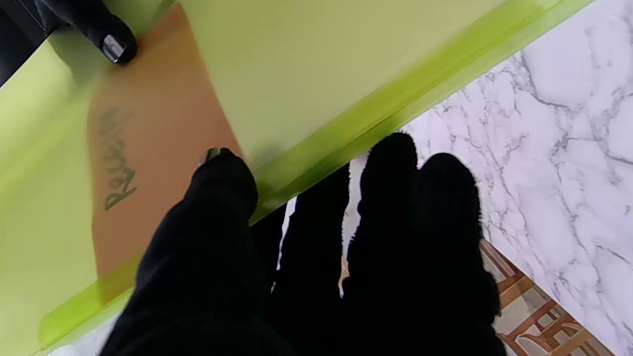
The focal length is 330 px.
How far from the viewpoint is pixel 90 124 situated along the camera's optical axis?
17.9 cm

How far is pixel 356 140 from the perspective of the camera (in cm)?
11.8

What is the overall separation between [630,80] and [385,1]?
0.16 meters

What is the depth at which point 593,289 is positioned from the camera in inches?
13.01

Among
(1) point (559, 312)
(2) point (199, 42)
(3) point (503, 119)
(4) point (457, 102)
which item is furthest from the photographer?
(1) point (559, 312)

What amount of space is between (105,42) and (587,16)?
0.939ft

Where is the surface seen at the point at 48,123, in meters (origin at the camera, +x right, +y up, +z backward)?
(-0.169, 0.034, -0.193)

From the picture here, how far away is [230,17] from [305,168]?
0.11 metres

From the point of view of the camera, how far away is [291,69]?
0.489 feet

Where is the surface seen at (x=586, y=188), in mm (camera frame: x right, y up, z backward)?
(211, -8, -276)

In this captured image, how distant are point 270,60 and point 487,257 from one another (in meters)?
0.59

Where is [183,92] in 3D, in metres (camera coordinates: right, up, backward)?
(-0.069, 0.044, -0.166)

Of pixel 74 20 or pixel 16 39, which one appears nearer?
pixel 74 20

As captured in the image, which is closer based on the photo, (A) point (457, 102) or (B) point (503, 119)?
(B) point (503, 119)

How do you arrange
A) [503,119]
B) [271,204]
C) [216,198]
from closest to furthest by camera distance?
[216,198]
[271,204]
[503,119]

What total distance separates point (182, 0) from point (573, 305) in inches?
18.34

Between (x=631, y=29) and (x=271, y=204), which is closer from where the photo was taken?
(x=271, y=204)

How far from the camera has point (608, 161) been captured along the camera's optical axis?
247mm

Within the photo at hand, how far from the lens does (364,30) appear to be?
0.472 ft

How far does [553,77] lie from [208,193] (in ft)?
0.88

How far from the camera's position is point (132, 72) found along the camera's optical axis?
18.5 cm

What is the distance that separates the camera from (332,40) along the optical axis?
0.15 m

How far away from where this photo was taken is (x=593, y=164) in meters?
0.26
